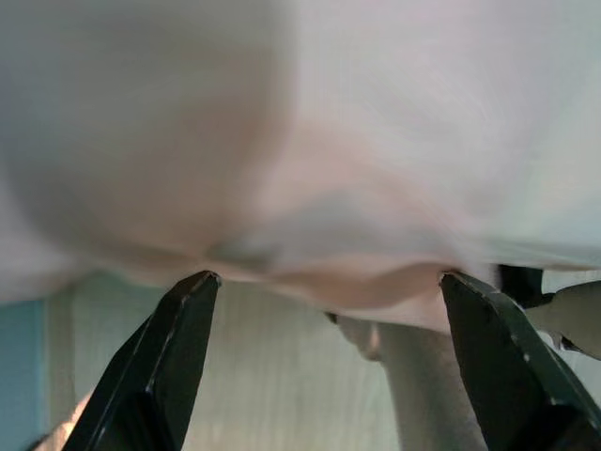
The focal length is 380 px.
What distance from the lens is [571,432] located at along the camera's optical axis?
63 mm

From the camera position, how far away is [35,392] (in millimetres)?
655

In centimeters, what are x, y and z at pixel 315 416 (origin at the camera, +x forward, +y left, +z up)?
(64.6, -2.0, -33.0)

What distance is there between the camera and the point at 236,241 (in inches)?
4.08

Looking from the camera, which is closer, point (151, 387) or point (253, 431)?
point (151, 387)

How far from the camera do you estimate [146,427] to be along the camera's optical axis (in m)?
0.065

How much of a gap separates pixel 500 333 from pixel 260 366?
23.83 inches

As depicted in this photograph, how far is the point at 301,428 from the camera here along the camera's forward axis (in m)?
0.648

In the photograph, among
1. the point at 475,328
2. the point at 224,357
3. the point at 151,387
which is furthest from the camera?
the point at 224,357

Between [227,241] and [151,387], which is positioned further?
[227,241]

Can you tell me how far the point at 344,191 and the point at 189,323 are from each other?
46 mm

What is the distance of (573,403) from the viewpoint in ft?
0.209

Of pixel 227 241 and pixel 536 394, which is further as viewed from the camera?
pixel 227 241

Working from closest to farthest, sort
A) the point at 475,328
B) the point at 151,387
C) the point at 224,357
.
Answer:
the point at 151,387
the point at 475,328
the point at 224,357

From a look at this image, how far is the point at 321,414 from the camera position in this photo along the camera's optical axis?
0.645 m

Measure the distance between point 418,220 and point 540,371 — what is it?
42mm

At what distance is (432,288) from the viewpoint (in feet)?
0.345

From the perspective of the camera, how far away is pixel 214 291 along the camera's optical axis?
0.096m

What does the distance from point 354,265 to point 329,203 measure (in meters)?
0.024

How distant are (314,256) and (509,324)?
0.052m

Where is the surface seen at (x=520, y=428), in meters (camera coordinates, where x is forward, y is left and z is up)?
(0.070, -0.040, -0.038)

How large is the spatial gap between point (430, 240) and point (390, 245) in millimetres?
11

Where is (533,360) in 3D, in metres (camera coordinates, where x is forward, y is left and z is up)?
(0.070, -0.043, -0.025)
